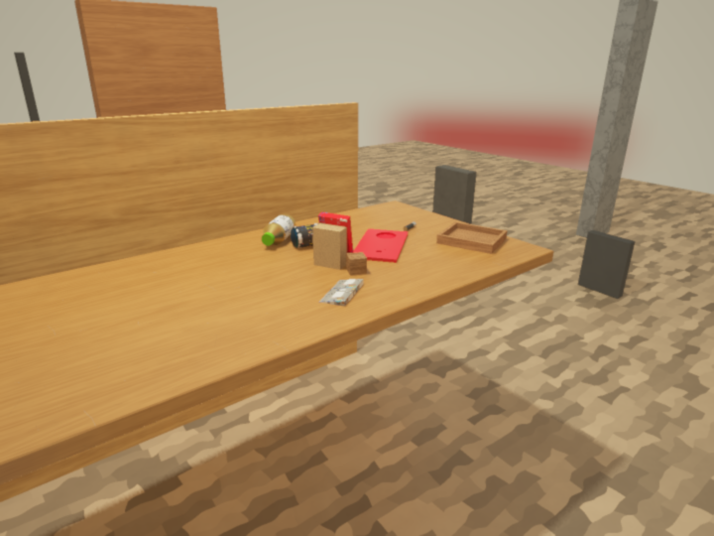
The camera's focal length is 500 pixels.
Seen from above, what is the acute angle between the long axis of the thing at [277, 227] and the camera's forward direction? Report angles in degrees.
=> 13°
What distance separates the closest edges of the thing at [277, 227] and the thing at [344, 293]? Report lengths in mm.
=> 237 mm
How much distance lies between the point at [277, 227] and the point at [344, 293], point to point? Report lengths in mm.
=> 332 mm
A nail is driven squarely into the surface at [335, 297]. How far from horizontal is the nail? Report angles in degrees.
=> 78°
